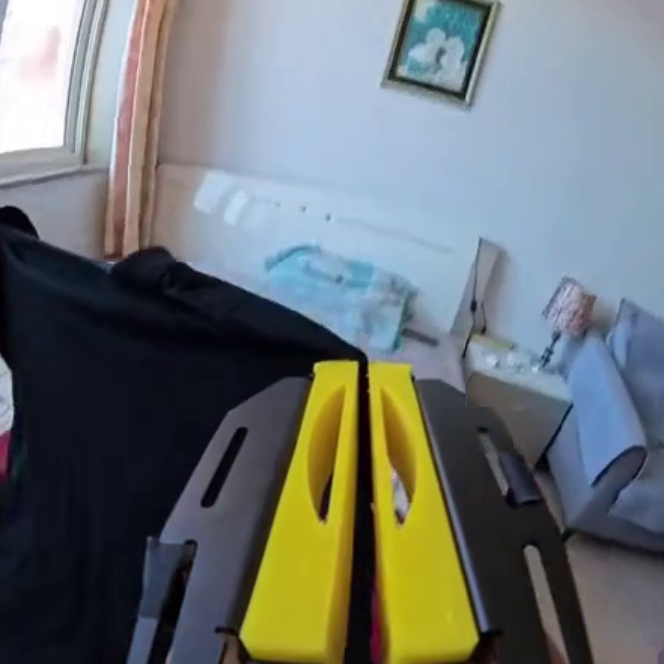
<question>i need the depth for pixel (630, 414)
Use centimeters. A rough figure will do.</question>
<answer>around 161 centimeters</answer>
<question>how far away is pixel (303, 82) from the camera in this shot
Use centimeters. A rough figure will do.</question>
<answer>around 229 centimeters</answer>
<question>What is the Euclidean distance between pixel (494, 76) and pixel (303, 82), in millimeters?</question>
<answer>around 1065 millimeters</answer>
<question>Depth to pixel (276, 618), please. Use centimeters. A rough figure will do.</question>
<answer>around 6 centimeters</answer>
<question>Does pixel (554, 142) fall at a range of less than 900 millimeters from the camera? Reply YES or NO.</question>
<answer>NO</answer>
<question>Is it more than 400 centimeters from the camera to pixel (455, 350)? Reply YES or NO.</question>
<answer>NO</answer>
